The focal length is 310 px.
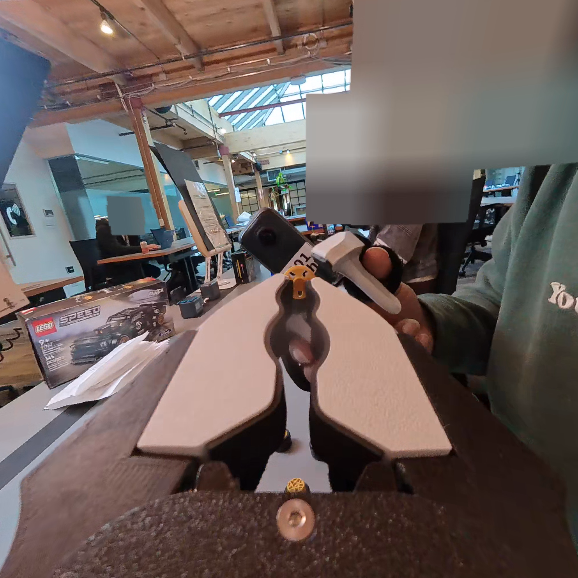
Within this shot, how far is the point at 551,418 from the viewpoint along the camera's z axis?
0.750 ft

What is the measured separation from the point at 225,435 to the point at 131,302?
0.707m

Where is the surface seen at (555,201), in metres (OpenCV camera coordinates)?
(0.227, -0.073, 0.262)

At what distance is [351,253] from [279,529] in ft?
0.435

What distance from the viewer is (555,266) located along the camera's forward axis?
24.0cm

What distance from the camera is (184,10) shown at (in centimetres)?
392.4

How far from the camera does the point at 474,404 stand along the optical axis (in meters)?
0.070

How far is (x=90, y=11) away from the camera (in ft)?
12.522

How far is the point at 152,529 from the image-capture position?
4.6cm

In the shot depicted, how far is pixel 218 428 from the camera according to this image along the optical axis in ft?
0.216

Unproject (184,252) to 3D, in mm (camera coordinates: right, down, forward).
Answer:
(-1266, -428, 3942)

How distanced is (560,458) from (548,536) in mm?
245

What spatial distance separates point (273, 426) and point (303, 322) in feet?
0.308

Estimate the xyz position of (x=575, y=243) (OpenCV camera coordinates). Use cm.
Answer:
(21.3, -3.2, 22.5)

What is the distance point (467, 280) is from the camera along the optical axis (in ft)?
10.028

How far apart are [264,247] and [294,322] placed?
0.435ft

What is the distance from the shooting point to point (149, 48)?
4646 mm

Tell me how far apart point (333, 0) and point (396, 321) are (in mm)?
5124
